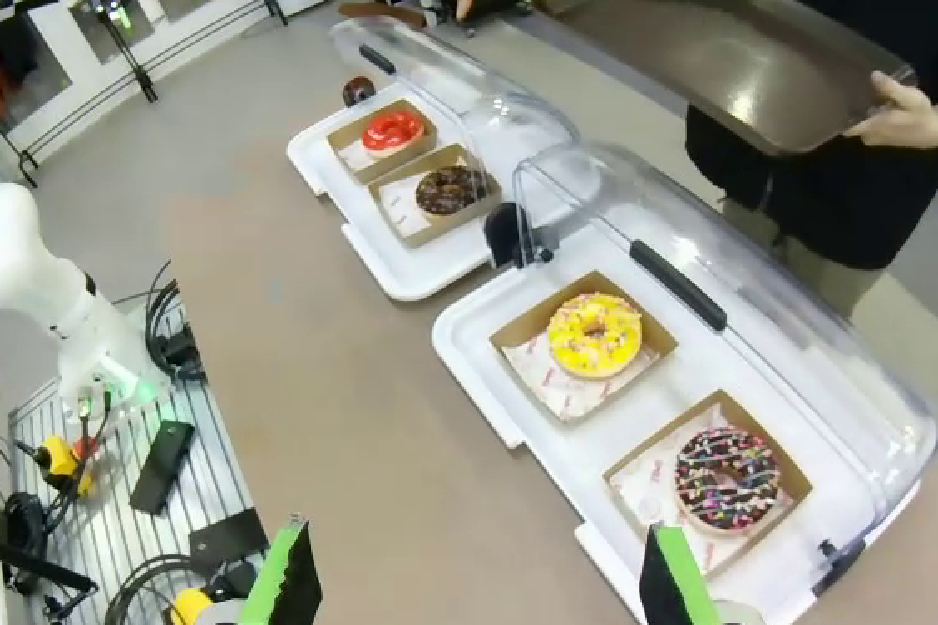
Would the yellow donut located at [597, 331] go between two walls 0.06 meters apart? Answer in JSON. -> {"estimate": false}
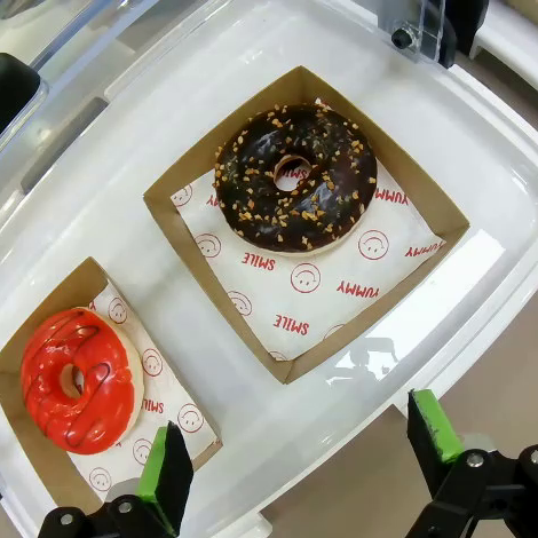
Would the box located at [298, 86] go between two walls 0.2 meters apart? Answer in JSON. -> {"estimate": true}
